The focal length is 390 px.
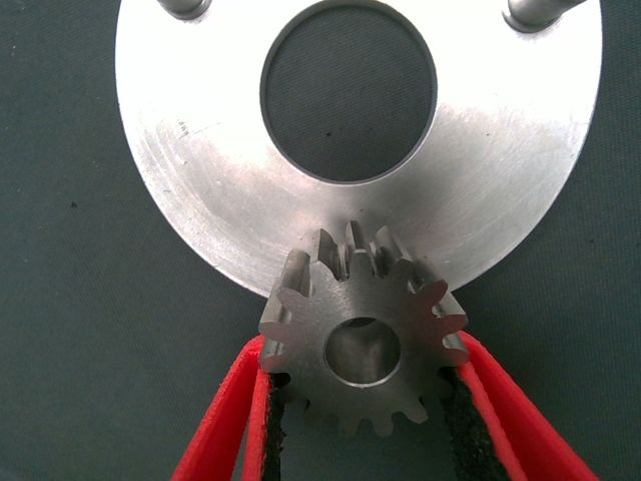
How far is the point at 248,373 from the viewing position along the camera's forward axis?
0.080m

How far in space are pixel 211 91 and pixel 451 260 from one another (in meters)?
0.092

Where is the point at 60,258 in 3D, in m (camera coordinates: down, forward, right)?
(0.004, 0.141, -0.097)

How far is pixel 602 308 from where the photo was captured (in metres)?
0.133

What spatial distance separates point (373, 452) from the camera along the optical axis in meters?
0.155

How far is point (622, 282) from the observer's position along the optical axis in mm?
131

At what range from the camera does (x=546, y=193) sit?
0.119 metres

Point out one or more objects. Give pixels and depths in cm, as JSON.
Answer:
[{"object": "planetary gear", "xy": [363, 336], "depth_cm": 8.8}, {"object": "silver carrier disc", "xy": [201, 180], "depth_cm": 12.4}]

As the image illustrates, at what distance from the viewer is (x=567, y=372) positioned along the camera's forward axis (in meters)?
0.141

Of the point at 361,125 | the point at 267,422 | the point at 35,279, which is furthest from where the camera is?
the point at 35,279

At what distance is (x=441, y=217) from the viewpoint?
123 mm

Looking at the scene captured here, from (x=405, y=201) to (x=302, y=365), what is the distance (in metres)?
0.067

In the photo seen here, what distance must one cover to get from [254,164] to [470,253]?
7.5cm

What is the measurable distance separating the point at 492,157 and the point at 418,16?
0.046 metres

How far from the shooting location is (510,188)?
4.70 inches

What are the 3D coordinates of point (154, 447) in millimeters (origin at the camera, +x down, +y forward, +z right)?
(84, 162, -71)

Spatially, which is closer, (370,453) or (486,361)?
(486,361)

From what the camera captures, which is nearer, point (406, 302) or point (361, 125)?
point (406, 302)
